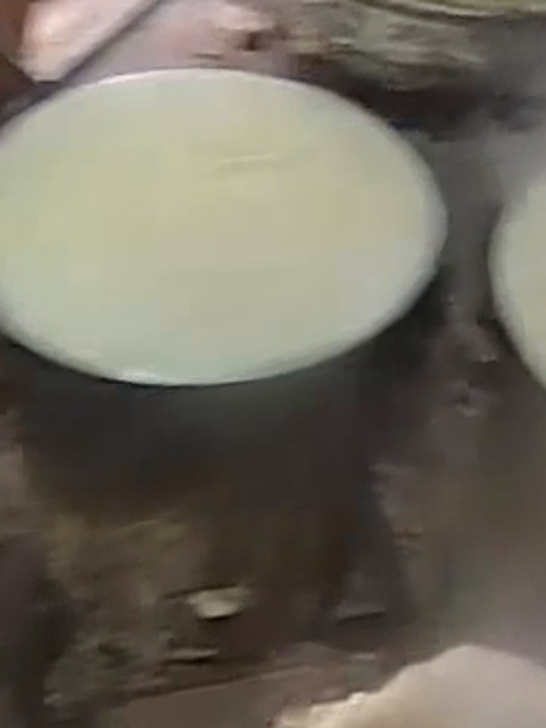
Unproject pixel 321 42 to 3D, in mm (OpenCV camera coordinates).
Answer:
(52, -346, 1235)

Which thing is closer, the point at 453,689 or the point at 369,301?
the point at 453,689

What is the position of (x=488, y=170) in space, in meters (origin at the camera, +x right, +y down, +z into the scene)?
(0.207, -0.186, 1.111)

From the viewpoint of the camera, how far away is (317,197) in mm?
966

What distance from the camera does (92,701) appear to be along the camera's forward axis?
1224 millimetres

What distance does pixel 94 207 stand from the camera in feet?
3.000

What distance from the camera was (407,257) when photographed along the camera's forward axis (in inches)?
35.76

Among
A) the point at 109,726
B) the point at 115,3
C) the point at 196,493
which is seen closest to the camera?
the point at 196,493

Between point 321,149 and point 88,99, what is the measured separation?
21.6 cm

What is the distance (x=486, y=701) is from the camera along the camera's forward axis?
0.601 m

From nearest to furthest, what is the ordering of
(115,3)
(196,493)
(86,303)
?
(86,303)
(196,493)
(115,3)

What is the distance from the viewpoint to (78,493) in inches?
41.93

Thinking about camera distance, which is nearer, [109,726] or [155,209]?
[155,209]

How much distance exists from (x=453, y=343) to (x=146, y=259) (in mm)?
346

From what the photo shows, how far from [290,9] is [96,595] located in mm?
625

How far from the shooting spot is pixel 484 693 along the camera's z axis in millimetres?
604

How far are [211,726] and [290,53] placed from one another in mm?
835

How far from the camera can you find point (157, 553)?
108.5 cm

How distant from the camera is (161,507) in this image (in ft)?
3.506

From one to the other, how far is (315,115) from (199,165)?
0.158 meters

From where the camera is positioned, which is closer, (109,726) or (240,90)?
(240,90)

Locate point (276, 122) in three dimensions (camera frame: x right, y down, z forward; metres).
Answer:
(0.003, -0.225, 1.077)

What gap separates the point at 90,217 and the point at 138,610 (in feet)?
1.441
